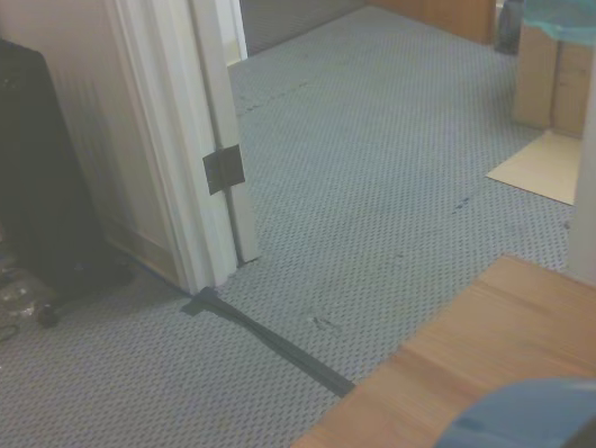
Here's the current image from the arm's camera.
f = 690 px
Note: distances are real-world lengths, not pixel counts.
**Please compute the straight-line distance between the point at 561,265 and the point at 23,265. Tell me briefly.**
Around 1.41 m, point to point.

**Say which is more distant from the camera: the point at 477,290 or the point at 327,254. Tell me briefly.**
The point at 327,254.

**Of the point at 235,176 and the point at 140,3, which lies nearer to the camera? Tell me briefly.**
the point at 140,3

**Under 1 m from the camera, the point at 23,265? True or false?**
False.

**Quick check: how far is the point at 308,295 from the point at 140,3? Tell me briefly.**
About 0.78 m apart.

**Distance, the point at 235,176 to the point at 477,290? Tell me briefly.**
About 1.25 m, straight-line.

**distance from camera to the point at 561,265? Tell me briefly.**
1.71 m, roughly.

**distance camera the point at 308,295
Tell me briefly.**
Close to 1.72 m.

